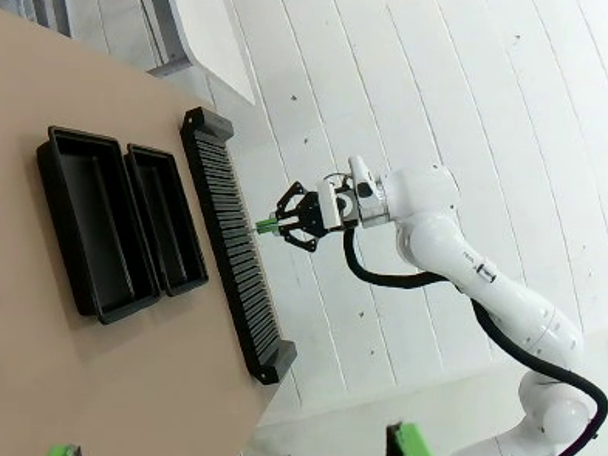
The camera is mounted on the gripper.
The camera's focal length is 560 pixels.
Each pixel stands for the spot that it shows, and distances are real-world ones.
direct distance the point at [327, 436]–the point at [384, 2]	170.2 centimeters
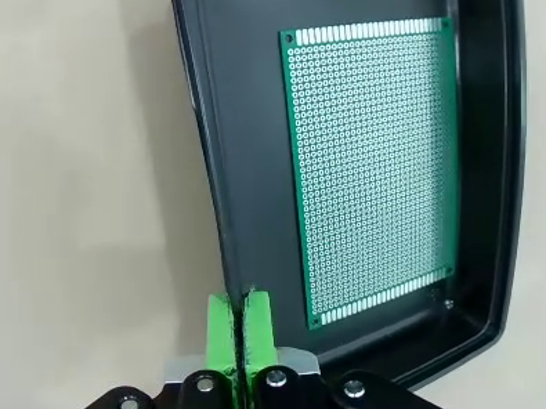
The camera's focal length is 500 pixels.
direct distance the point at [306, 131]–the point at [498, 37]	8.1 centimeters
